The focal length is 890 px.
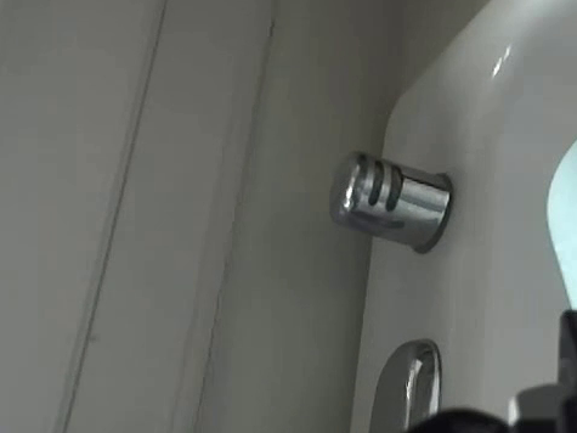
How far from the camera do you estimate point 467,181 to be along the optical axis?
0.47 meters

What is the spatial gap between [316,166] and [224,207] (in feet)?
0.22

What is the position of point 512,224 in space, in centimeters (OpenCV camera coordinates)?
(11.3, 0.4, 44.3)

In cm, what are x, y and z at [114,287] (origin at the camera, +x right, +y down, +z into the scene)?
(-9.8, 4.2, 54.3)

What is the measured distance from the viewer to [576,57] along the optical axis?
460 mm

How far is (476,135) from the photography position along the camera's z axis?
477mm

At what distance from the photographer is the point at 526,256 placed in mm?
437

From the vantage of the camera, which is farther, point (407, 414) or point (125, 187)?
point (125, 187)

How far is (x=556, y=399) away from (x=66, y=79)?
48.9 cm

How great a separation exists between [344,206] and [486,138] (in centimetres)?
8.5

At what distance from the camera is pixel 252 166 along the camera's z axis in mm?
589

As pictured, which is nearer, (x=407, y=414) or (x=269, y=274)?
(x=407, y=414)

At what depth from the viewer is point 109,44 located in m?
0.59

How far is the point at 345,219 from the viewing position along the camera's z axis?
49.7cm

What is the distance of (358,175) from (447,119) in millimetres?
72

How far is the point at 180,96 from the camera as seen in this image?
0.60 m

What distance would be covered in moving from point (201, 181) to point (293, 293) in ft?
0.30

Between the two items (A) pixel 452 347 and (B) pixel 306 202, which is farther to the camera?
(B) pixel 306 202

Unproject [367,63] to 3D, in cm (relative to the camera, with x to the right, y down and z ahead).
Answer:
(5.6, -10.6, 62.6)

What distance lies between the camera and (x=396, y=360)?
1.511ft

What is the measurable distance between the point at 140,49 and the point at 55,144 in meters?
0.09
